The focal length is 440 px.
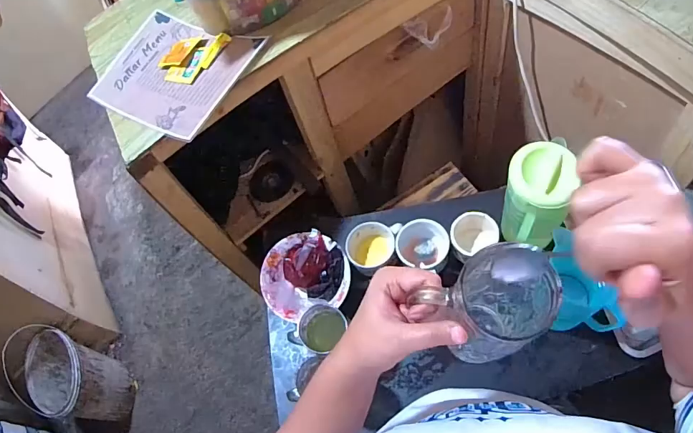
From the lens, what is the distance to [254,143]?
0.98m

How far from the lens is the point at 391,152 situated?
1098 mm

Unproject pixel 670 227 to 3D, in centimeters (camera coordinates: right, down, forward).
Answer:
(14.6, 1.0, 16.3)

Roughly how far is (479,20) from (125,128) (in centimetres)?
77.5

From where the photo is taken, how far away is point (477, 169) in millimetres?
1380

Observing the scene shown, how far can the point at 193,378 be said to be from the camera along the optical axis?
1.59 m

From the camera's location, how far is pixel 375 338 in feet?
1.08

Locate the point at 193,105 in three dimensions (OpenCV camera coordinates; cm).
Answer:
(-23.4, -15.5, 62.1)

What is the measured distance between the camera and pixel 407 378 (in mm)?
690

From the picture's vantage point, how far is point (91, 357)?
141.5cm

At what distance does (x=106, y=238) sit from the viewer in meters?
1.95

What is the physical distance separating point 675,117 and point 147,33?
3.344 ft

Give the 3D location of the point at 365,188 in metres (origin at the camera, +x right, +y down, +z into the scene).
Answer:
(0.048, -0.069, 1.099)

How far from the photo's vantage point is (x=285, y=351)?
2.487 feet
